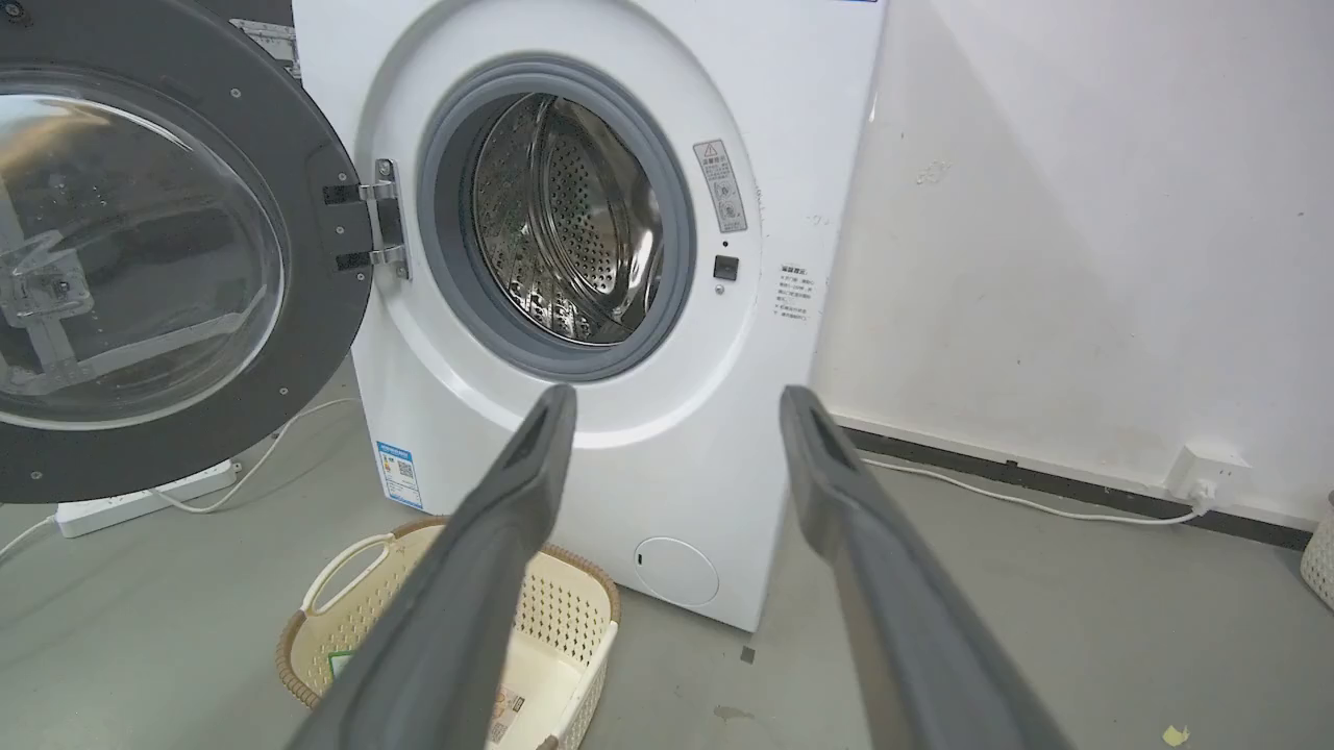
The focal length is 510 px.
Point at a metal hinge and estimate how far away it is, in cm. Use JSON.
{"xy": [377, 194], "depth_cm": 57.8}
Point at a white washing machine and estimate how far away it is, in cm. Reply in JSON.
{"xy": [590, 149], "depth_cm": 77.3}
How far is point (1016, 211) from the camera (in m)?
0.811
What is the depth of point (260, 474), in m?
0.899
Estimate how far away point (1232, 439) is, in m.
0.820
